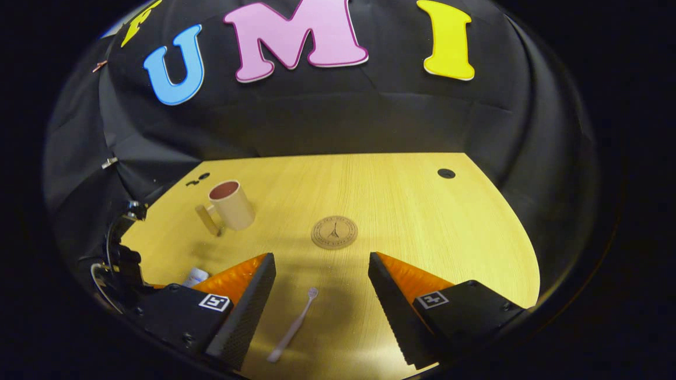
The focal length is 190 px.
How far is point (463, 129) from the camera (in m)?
0.43
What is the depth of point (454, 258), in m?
0.22
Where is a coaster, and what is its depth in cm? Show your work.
Pixel: (334, 232)
Edges: (311, 232), (357, 232)
Size in pixels = 357 - 311 = 46 px
Real size: about 8.7 cm
Depth = focal length * real size / size in pixels = 190 * 8.7 / 46 = 35.9 cm
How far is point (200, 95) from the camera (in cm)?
49.8
